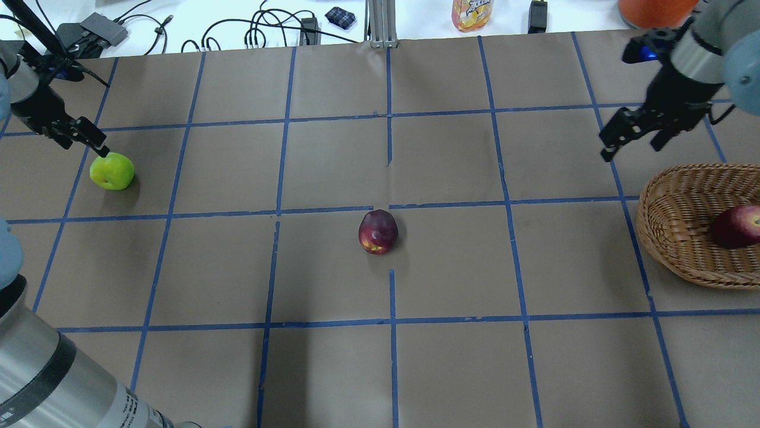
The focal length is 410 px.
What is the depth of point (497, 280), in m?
0.805
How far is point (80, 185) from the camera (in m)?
0.951
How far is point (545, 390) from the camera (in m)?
0.722
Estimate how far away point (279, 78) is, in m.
1.047
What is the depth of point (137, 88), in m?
1.060
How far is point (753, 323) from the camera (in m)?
0.748
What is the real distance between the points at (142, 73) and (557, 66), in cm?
105.9
